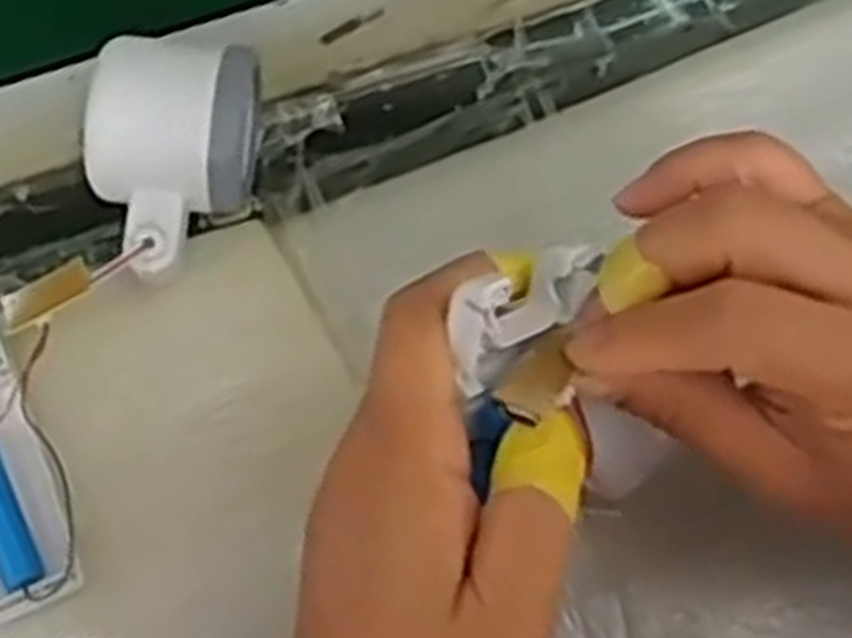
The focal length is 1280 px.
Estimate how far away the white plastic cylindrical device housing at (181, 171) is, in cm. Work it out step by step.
Opposite edges: (157, 38), (157, 277)
Actual span: about 8.4 cm
Apparent span = 277 - 38 = 239 px
Depth = focal length * actual span / apparent span = 1280 * 8.4 / 239 = 45.0 cm
